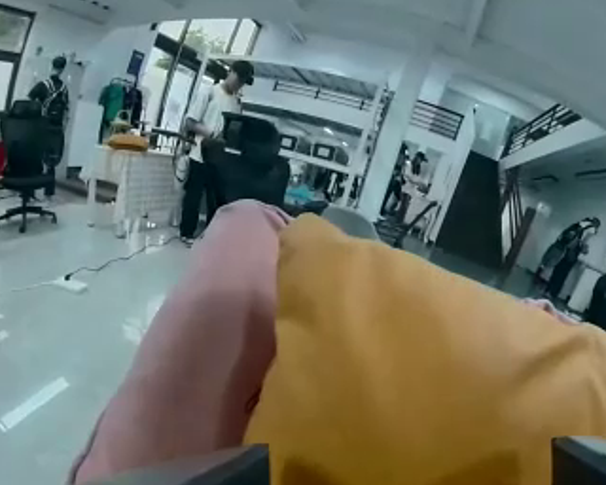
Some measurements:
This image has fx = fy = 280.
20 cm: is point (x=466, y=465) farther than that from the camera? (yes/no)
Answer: no
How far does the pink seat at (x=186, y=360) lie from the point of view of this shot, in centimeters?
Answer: Around 15.7 cm.
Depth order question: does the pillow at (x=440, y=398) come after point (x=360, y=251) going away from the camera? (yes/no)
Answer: no
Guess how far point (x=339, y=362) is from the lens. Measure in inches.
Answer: Looks like 4.6 in.
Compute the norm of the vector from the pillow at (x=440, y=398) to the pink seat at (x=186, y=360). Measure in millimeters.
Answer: They're about 136 mm apart.
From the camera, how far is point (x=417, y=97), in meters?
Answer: It's 2.838 m away.
